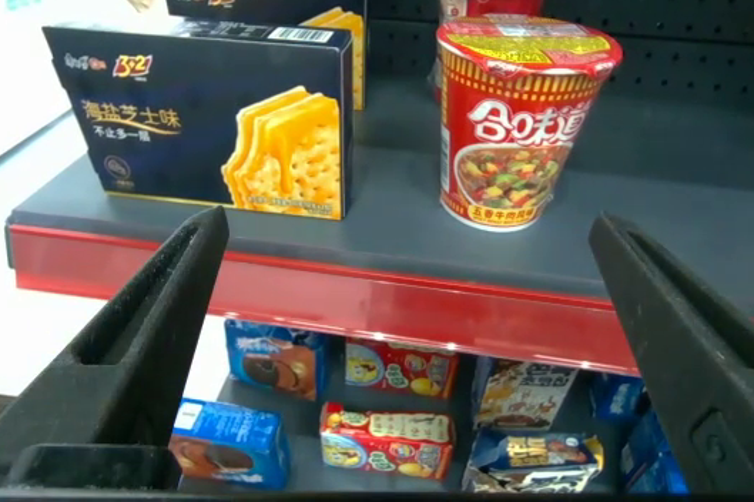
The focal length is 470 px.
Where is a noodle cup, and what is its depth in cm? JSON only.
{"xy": [526, 124], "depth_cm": 27.6}
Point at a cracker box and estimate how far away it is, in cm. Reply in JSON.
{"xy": [201, 124], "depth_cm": 32.2}
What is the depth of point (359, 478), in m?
0.647
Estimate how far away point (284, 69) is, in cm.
28.8
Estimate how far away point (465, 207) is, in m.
0.333
